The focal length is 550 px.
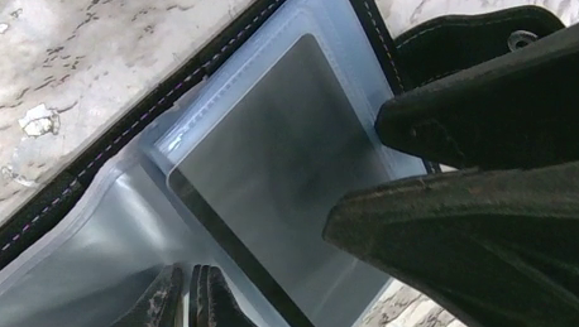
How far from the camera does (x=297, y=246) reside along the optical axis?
0.558ft

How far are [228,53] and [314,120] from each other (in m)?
0.034

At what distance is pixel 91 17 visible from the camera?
4.84 inches

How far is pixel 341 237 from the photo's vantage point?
0.448 feet

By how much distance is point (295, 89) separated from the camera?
0.515 feet

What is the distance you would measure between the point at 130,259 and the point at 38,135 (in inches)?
1.51

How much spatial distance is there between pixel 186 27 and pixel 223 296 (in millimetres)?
68

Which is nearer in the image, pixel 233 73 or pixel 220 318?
pixel 220 318

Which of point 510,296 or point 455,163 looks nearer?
point 510,296

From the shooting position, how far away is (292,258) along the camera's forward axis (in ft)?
0.559

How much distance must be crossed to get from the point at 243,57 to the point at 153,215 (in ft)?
0.156

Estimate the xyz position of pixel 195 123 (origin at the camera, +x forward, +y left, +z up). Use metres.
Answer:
(0.140, 0.024, 0.010)

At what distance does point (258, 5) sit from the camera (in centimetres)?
14.9

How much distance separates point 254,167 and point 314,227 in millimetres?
32

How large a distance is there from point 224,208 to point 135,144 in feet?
0.104

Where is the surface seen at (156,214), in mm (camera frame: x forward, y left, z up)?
(137, 34, -13)

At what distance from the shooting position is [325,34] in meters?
0.159

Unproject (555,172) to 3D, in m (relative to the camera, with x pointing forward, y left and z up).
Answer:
(0.107, -0.048, -0.002)

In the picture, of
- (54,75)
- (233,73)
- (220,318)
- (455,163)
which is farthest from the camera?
(455,163)

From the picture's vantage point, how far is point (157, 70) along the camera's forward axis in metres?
0.136

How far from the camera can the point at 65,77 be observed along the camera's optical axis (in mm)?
121

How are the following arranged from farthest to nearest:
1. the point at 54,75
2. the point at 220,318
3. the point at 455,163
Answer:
the point at 455,163 > the point at 54,75 > the point at 220,318
